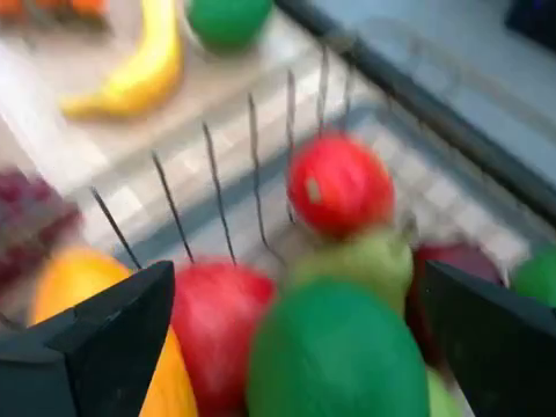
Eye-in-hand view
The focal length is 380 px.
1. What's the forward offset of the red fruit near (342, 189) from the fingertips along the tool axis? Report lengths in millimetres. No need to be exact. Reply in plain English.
It's 90 millimetres.
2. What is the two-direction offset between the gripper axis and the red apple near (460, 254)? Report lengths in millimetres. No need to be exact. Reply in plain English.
In the gripper's frame, pointing the fingers straight at the red apple near (460, 254) calls for a shift of 102 millimetres to the right and 41 millimetres down.
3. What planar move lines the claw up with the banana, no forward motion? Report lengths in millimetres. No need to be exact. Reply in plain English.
You'd go 110 millimetres to the left and 44 millimetres up.
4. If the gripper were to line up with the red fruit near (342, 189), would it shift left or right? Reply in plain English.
Confirmed: right.
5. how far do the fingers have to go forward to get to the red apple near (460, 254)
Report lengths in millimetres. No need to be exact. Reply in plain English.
Still 91 millimetres.
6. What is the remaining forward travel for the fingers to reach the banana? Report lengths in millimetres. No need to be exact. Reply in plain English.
229 millimetres.
